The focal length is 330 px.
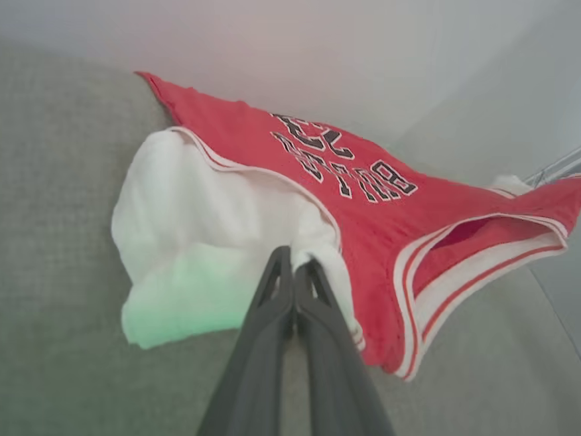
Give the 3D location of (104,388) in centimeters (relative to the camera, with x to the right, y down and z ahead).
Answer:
(-7.8, 7.2, 13.9)

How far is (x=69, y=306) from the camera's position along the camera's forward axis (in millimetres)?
147

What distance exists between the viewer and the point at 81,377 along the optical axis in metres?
0.137

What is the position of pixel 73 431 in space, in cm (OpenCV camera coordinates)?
(-8.3, 8.2, 12.7)

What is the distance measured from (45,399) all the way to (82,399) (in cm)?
1.3

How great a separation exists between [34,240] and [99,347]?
0.060 m

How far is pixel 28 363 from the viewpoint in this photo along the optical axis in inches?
5.10

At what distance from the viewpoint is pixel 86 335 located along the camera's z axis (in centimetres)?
14.5

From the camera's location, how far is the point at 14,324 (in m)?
0.134

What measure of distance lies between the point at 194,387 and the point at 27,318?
78 mm

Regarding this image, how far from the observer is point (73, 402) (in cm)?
13.1

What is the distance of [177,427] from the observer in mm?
145

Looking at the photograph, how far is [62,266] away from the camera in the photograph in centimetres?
15.4

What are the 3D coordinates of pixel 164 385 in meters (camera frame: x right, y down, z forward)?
(-0.057, 0.076, 0.151)

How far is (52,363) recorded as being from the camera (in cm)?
13.4
